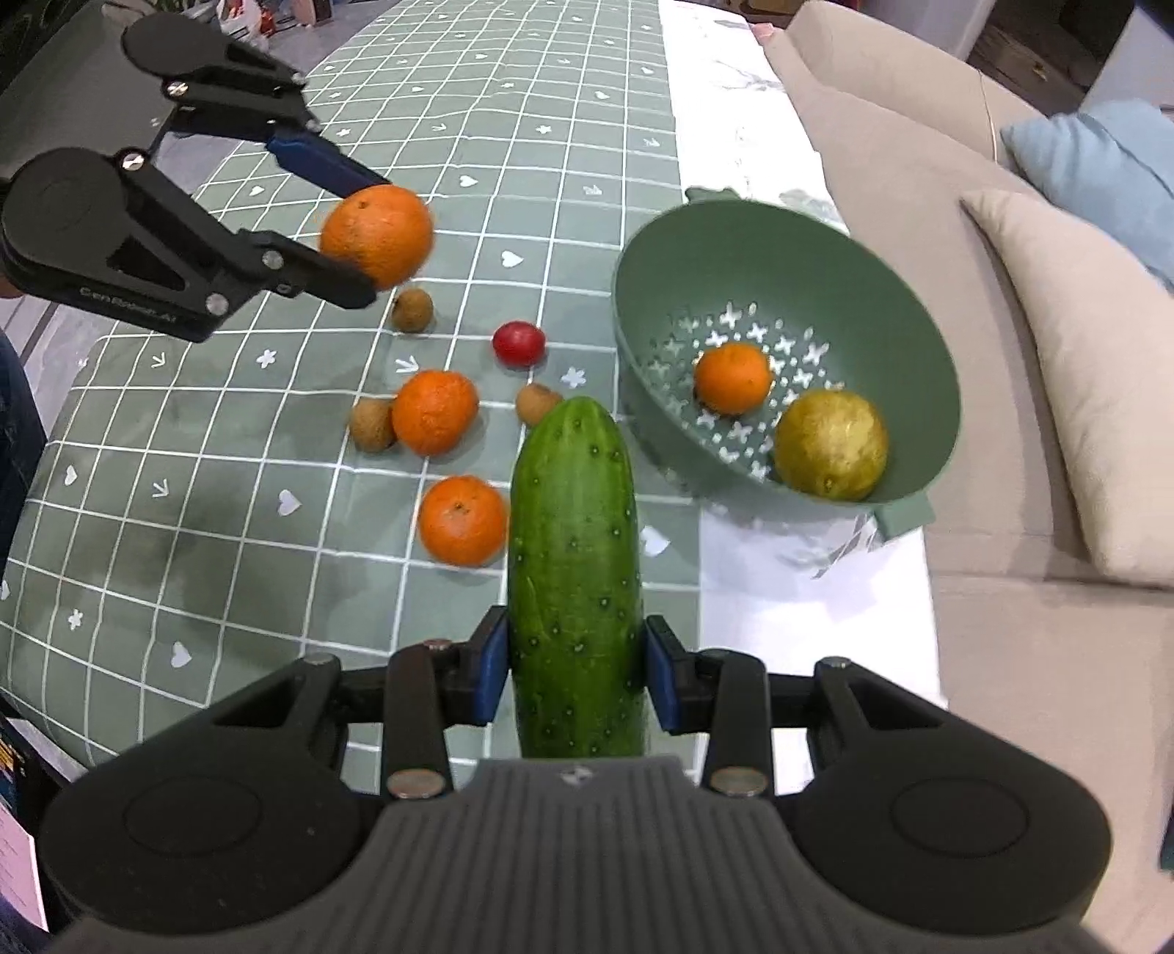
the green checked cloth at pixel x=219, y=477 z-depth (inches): 11
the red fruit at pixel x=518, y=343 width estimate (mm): 31
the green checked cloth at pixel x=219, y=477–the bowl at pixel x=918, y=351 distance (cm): 41
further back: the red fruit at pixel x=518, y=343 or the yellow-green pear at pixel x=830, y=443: red fruit
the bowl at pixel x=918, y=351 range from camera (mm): 270
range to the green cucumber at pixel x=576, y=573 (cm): 12
